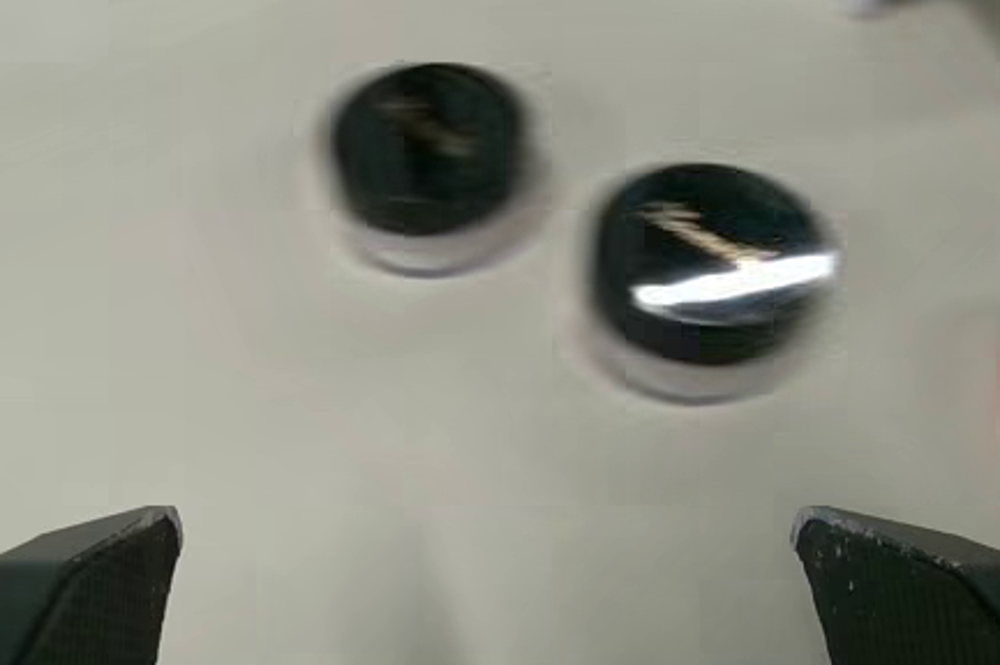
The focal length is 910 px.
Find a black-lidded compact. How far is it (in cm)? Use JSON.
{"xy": [714, 262], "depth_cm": 18.8}
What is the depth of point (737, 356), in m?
0.182
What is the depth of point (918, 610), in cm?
7.9
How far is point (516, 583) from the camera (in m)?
0.180
